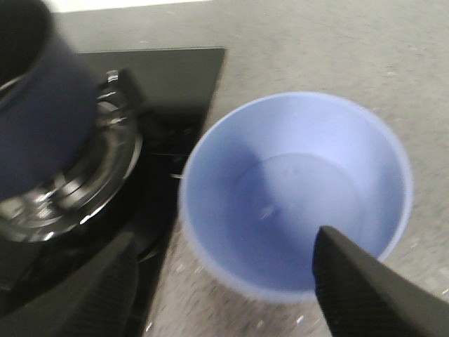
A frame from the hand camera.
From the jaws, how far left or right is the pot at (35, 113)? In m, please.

About 0.135m left.

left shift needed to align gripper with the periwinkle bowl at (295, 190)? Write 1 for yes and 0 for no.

0

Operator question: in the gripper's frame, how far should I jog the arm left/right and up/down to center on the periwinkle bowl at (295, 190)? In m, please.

The gripper should go 0.059m right and 0.055m down.

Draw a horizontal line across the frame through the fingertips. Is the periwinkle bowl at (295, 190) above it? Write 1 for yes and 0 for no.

1.

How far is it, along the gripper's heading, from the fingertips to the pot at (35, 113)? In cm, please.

The pot at (35, 113) is 14.6cm ahead.

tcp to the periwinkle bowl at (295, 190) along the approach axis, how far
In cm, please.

That'd be 16.4cm.

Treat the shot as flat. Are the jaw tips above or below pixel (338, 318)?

The jaw tips appear above pixel (338, 318) in the shot.

